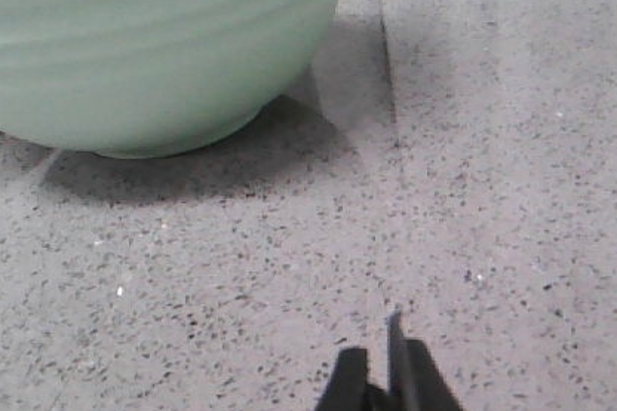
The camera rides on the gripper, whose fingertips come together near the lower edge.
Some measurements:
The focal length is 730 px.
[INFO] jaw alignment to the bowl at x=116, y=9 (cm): left: 8.2, up: 4.7
